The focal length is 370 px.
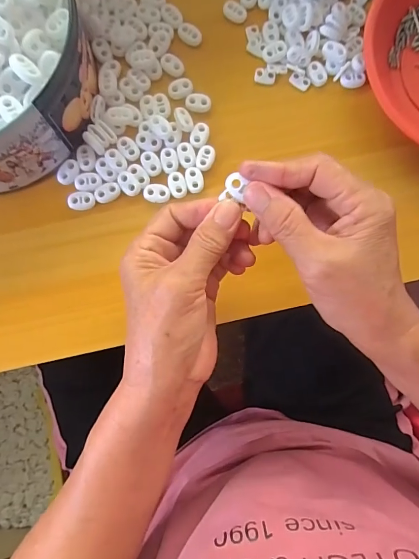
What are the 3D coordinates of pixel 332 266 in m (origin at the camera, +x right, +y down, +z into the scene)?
(0.069, -0.007, 0.211)

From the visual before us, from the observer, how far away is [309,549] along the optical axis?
20.5 cm

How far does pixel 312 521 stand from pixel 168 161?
0.925ft

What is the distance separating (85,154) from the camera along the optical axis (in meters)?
0.320

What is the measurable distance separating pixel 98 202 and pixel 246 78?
173mm

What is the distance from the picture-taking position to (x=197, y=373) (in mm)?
242

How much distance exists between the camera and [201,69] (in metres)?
0.337

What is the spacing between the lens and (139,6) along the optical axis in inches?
13.13

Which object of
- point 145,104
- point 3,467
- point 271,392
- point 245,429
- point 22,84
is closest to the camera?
point 22,84

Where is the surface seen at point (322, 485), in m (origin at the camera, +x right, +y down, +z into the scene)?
(0.085, 0.155, 0.282)

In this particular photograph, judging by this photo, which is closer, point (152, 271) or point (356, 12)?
point (152, 271)

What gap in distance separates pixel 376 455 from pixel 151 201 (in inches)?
12.51

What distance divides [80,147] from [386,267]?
258 mm

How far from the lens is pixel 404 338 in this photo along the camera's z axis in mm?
222

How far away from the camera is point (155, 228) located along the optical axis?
24.5cm

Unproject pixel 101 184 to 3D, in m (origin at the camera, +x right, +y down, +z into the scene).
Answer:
(-0.092, -0.082, 0.321)

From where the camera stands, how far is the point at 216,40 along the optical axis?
13.38 inches

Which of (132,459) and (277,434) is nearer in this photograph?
(132,459)

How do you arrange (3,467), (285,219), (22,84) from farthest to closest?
(3,467), (22,84), (285,219)

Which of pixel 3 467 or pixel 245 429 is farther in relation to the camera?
pixel 3 467

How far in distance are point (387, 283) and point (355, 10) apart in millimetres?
281

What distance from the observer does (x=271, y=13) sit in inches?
13.32

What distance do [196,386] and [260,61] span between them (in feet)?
0.941
